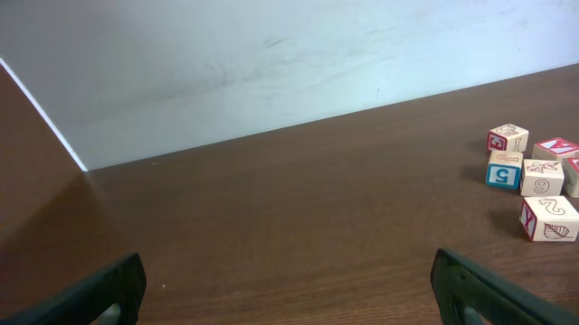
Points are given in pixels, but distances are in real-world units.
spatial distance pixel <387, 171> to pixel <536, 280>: 206 millimeters
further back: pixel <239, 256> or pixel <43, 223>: pixel <43, 223>
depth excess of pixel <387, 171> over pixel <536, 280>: 176 millimeters
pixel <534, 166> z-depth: 305 millimeters
